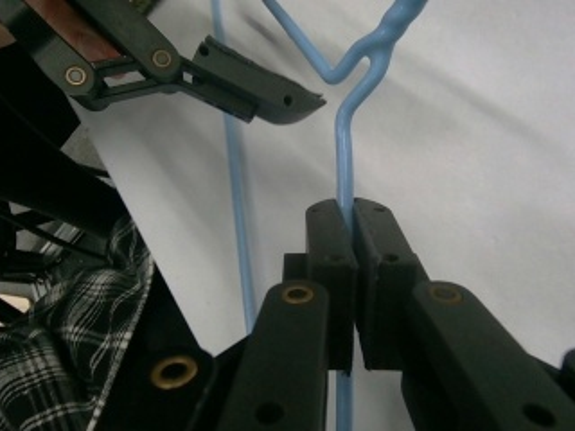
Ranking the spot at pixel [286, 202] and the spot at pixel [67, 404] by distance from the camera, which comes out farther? the spot at pixel [67, 404]
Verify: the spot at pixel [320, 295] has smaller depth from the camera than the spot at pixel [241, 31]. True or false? true
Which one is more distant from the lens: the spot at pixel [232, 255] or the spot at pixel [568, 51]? the spot at pixel [232, 255]
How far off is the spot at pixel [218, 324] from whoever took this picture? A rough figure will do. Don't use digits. nineteen centimetres
